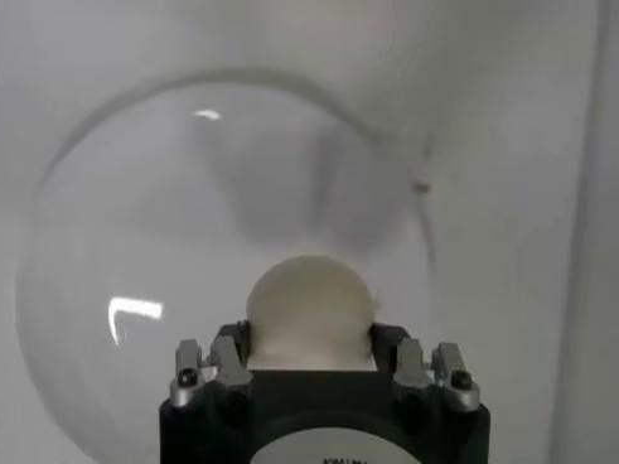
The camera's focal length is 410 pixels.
<question>From where this photo was taken, how far away is point (85, 238)? Report lengths in millimetres. No need to be exact. Just the number.</question>
<answer>294</answer>
<question>How do point (39, 231) and point (332, 444) compare, which is closer to the camera?</question>
<answer>point (332, 444)</answer>
<question>Tell me the distance from the viewpoint to point (538, 373). Report lengths in millimetres. No need to be exact. Just the number.</question>
<answer>366</answer>
<question>From the viewpoint of this shot, is point (64, 327) under 410 mm away? (yes/no)</question>
<answer>Yes</answer>
<question>the depth at point (585, 77)? Report lengths in millimetres. No need to be exact. Just the number.</question>
<answer>360</answer>
<question>Work out how far point (269, 300) is from the camera's viewpoint. Report lengths in millimetres. No need to be exact. Just the number.</question>
<answer>218</answer>
